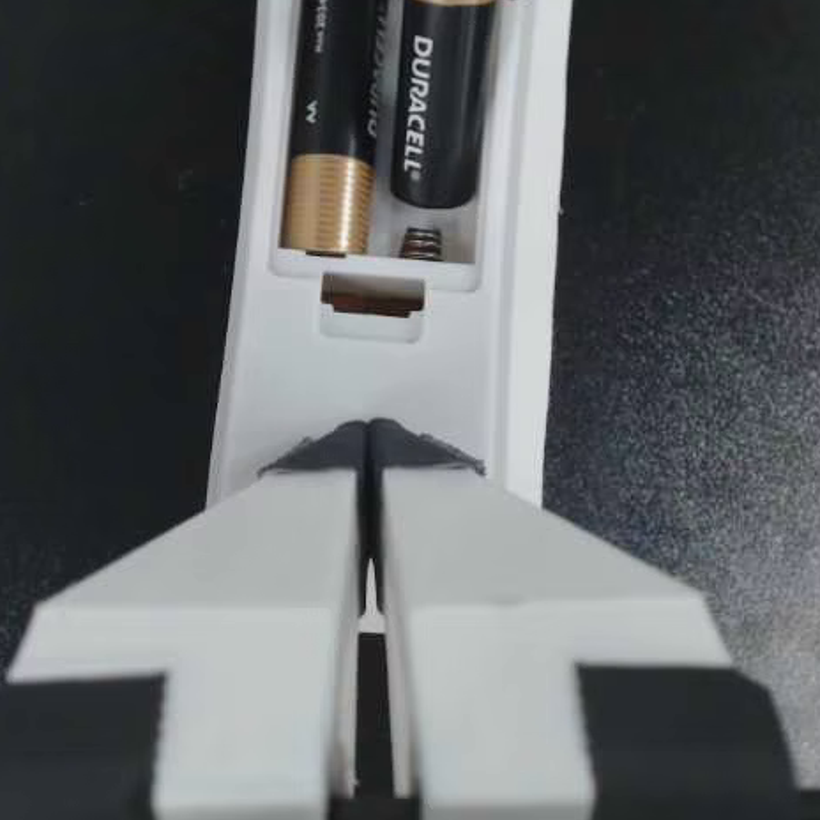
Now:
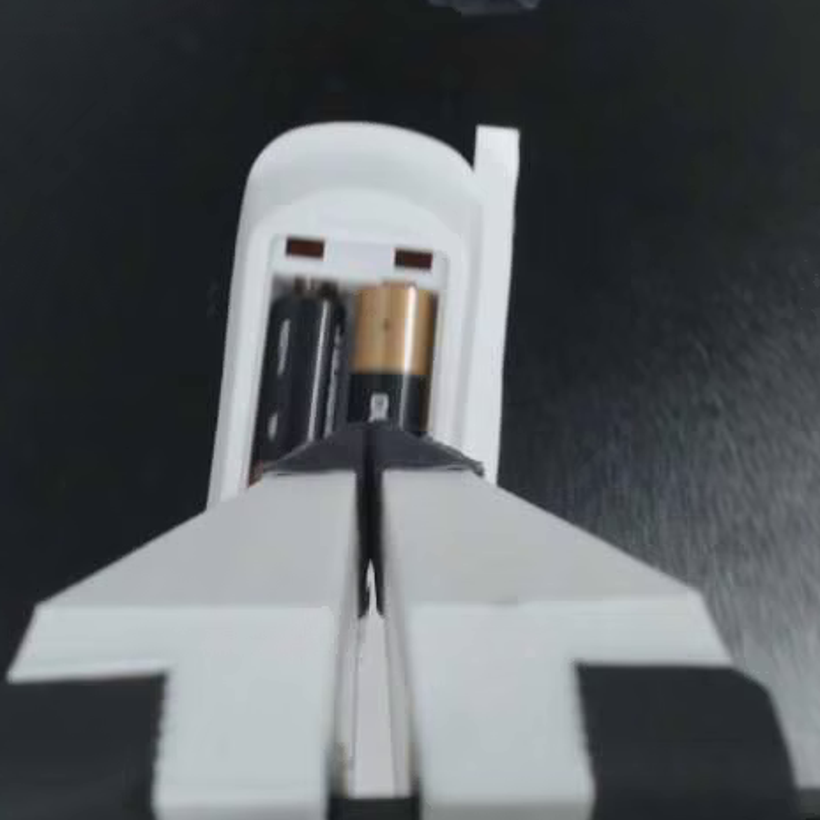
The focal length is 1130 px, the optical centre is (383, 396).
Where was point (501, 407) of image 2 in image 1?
[566, 100]
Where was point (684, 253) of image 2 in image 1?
out of view
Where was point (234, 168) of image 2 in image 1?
out of view
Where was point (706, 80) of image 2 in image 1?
out of view
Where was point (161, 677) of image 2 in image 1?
on the gripper
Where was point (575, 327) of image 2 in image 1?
[650, 12]
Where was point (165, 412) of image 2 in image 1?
[190, 110]
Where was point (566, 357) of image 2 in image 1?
[640, 46]
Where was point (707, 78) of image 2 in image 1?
out of view
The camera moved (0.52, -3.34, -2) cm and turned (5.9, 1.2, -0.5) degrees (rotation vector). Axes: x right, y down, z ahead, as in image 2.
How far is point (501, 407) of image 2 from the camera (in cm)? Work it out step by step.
In image 1: (566, 100)
Lens distortion: small
Without the rotation = (566, 100) rotated by (-5.9, -1.2, 0.5) degrees = (540, 224)
Disparity in y = 224 − 407 = -183 px
Pixels from centre = 224 − 396 = -172 px
Depth = (focal length × move down − pixels from centre × move ahead) ÷ disparity = (1130 × (-3.34) − (-172) × (-2)) ÷ (-183) = (-3774.2 − 344) ÷ (-183) = -4118.2 ÷ (-183) = 22.5 cm
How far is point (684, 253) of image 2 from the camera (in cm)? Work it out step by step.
In image 1: out of view, so can't triangulate
Depth ≈ 23.2 cm
